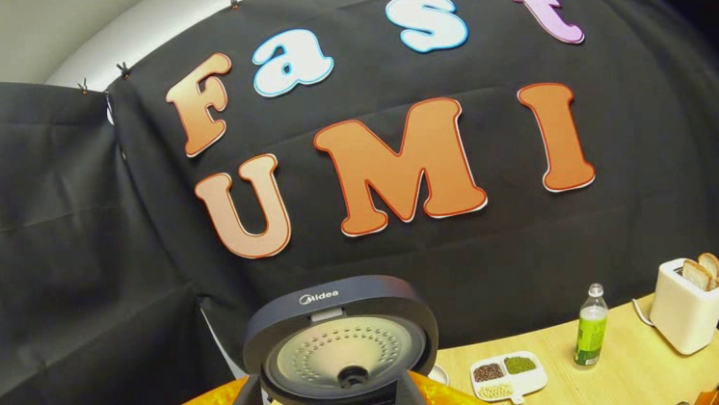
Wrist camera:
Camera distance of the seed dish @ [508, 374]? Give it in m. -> Around 0.504 m
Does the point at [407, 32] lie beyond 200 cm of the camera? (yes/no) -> No
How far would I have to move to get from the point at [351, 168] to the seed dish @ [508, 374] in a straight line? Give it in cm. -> Around 64.1 cm
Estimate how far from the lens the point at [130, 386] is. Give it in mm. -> Around 521 mm
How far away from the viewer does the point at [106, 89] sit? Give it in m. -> Around 0.920 m
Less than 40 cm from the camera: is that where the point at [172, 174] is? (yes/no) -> No
